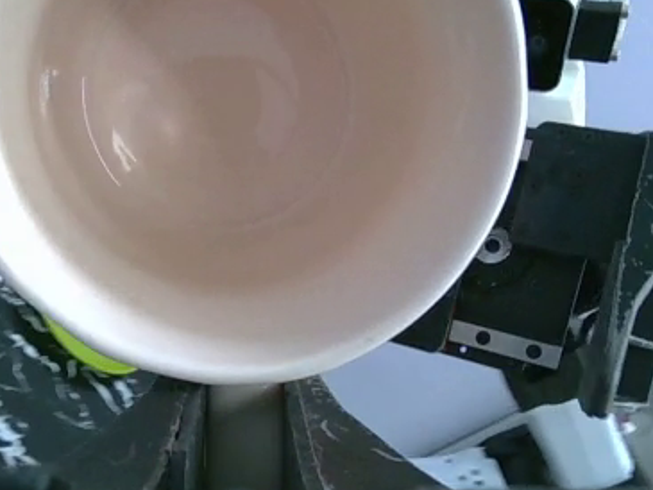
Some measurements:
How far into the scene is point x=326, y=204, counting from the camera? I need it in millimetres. Maybe 128 millimetres.
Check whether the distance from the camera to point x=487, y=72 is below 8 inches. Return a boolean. True
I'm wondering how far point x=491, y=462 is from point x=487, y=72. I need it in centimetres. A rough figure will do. They're about 54 centimetres apart.
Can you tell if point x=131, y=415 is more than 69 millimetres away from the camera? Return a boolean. True
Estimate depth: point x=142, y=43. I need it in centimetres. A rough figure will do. It's roughly 12 centimetres from the lens.
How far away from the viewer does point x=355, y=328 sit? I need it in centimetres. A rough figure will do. 11 centimetres, roughly.
